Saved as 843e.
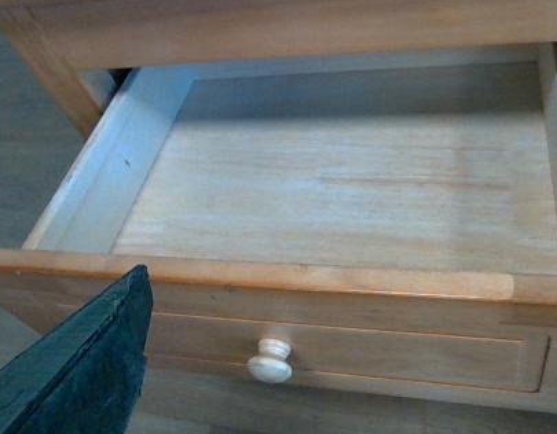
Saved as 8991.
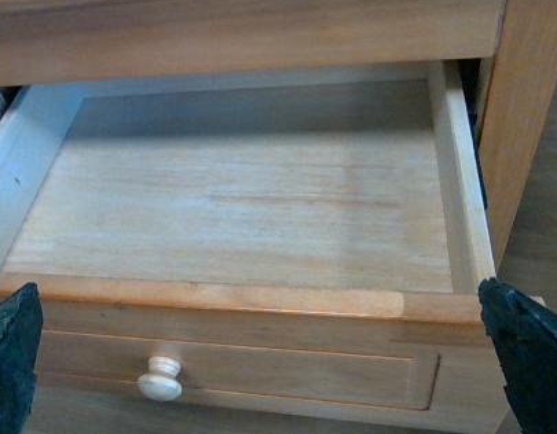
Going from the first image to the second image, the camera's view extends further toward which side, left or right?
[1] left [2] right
2
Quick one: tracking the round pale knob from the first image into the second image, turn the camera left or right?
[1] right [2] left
2
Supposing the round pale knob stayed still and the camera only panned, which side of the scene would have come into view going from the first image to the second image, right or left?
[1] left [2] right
2
